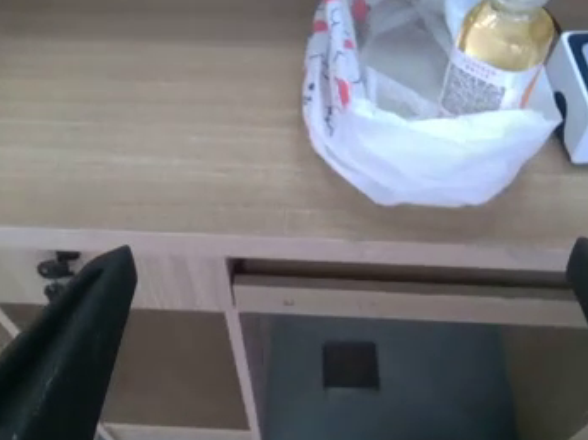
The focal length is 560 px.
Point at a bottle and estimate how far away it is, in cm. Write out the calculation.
Position in the image: (507, 31)
Opposite edges: (463, 28), (544, 58)
Size in pixels = √((544 - 463)² + (58 - 28)²) = 86 px
True size ≈ 6.0 cm
Depth = focal length · true size / size in pixels = 560 · 6.0 / 86 = 39.1 cm
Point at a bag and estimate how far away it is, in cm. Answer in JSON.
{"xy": [417, 157], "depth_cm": 40.1}
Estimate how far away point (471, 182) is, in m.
0.426
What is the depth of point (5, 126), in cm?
51.6
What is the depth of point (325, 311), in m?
0.575
